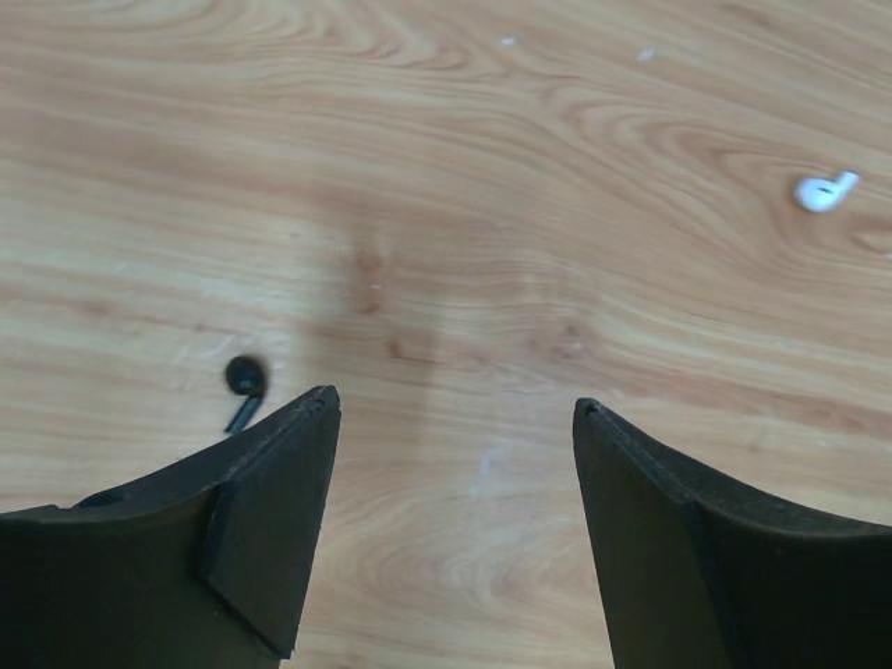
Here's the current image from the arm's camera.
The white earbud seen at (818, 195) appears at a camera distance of 26 centimetres.
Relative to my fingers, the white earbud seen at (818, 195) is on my right.
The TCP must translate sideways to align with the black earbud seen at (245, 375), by 8 centimetres to the left.
